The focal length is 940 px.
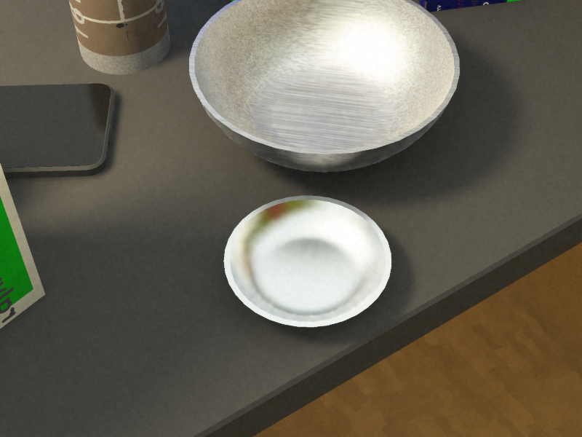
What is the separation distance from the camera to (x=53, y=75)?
59.8cm

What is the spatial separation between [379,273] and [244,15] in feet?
0.640

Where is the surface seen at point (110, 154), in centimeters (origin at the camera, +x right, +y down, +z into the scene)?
(-10.6, -3.8, 55.2)

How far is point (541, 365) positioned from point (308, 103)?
0.764m

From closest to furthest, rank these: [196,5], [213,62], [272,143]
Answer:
[272,143]
[213,62]
[196,5]

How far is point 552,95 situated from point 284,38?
0.170 metres

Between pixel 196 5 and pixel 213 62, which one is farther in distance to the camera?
pixel 196 5

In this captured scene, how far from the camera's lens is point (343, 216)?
1.647 ft

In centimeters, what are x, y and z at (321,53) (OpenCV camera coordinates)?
(1.9, -10.4, 59.3)

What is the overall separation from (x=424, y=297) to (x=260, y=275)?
85 mm

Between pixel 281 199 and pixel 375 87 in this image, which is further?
pixel 375 87

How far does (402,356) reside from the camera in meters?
1.229

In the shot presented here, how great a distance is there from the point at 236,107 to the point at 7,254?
0.173 meters

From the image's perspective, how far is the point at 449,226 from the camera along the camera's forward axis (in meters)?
0.513

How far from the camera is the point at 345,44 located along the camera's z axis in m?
0.592

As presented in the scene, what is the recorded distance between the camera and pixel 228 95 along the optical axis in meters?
0.559

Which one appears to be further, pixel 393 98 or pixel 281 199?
pixel 393 98

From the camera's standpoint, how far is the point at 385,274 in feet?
1.546

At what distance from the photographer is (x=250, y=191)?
53.1cm

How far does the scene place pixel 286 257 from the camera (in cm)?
49.5

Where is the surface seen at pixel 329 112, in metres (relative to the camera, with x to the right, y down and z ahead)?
(0.023, -0.064, 0.568)

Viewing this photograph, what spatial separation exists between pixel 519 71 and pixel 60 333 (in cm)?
32.6

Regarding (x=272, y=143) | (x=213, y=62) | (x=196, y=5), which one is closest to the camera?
(x=272, y=143)
